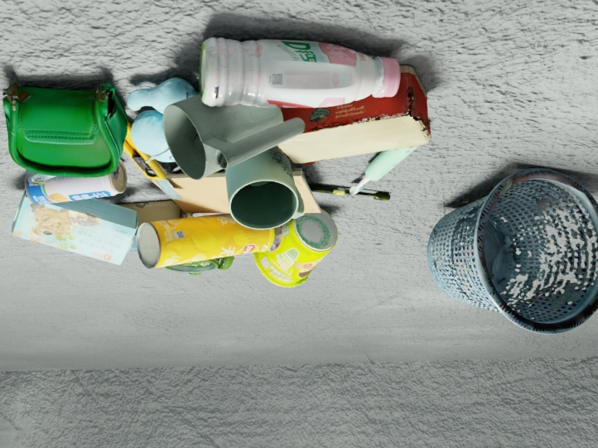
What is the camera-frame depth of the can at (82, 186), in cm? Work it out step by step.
Edges: (26, 189), (127, 178)
Real size parallel to the image plane ≈ 14.0 cm
Size in the image = sqrt((127 - 26)^2 + (189 - 178)^2) = 102 px
Focal length ≈ 760 px
Distance from the camera = focal length * real size / size in the image = 760 * 14.0 / 102 = 104.3 cm
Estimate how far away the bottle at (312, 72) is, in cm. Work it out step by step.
Edges: (199, 70), (401, 72)
Real size parallel to the image plane ≈ 20.0 cm
Size in the image = sqrt((401 - 199)^2 + (72 - 70)^2) = 202 px
Distance from the camera = focal length * real size / size in the image = 760 * 20.0 / 202 = 75.2 cm
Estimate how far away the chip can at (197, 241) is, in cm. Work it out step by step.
Edges: (138, 251), (275, 230)
Real size parallel to the image plane ≈ 21.3 cm
Size in the image = sqrt((275 - 138)^2 + (251 - 230)^2) = 139 px
Distance from the camera = focal length * real size / size in the image = 760 * 21.3 / 139 = 116.5 cm
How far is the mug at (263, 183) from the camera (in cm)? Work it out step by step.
Edges: (255, 155), (274, 228)
Real size parallel to the image plane ≈ 9.3 cm
Size in the image = sqrt((274 - 255)^2 + (228 - 155)^2) = 75 px
Distance from the camera = focal length * real size / size in the image = 760 * 9.3 / 75 = 94.2 cm
